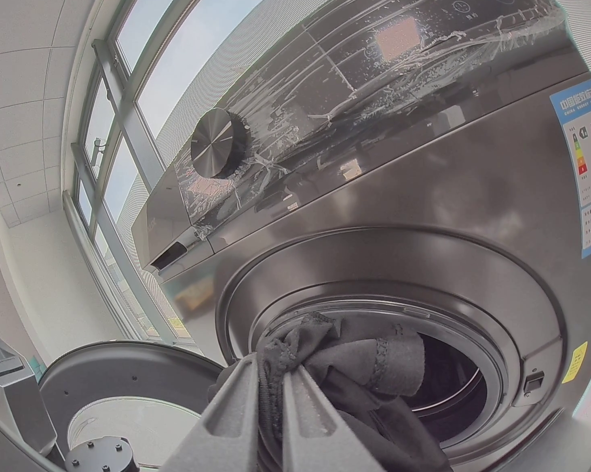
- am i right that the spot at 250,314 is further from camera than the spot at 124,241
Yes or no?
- No.
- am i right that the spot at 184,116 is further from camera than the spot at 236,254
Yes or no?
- Yes.
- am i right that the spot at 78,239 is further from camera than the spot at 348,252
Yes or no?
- Yes.
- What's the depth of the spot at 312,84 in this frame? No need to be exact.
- Around 122 mm.
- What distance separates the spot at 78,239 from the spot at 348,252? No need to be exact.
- Around 4119 mm.
